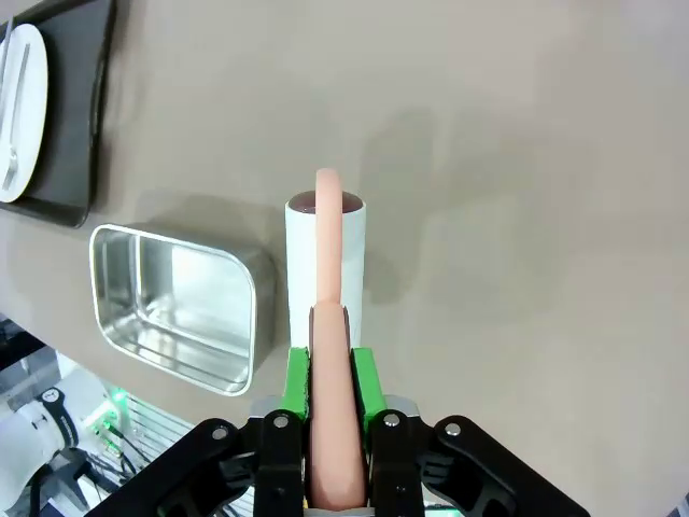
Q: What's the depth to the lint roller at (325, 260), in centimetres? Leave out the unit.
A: 17.0
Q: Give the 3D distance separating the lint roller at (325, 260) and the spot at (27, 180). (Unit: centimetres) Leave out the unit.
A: 45.1
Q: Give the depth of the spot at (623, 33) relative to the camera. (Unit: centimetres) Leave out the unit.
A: 19.7
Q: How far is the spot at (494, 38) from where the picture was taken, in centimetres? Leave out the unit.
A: 22.9
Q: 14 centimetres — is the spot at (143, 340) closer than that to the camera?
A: No
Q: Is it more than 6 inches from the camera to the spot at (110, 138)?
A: Yes
